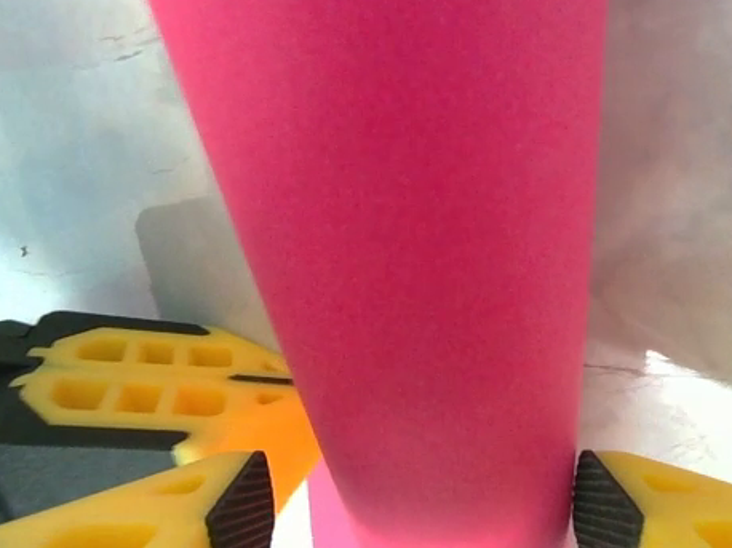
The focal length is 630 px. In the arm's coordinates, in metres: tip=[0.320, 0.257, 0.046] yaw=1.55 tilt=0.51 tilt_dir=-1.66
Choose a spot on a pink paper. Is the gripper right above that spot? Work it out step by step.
Pink paper: pixel (382, 29)
Spot straight below the gripper: (422, 483)
Offset right in the picture ≈ 0.007 m, ignoring height (the point only appears left of the landing spot because of the viewpoint)
Offset up in the picture ≈ 0.066 m
Picture right, in the arm's axes = (cos(yaw), sin(yaw)) = (cos(1.55), sin(1.55)) = (0.021, 1.000)
Picture up, in the arm's axes = (-sin(yaw), cos(yaw)) = (-1.000, 0.021)
Move = offset right × picture right + offset up × picture up = 0.007 × (0.021, 1.000) + 0.066 × (-1.000, 0.021) = (-0.066, 0.008) m
Goal = tip + move = (0.320, 0.257) + (-0.066, 0.008) = (0.254, 0.265) m
Distance to move = √((-0.066)² + 0.008²) = 0.066 m
Lined up (within 0.02 m)? 0.066 ≥ 0.02, so no
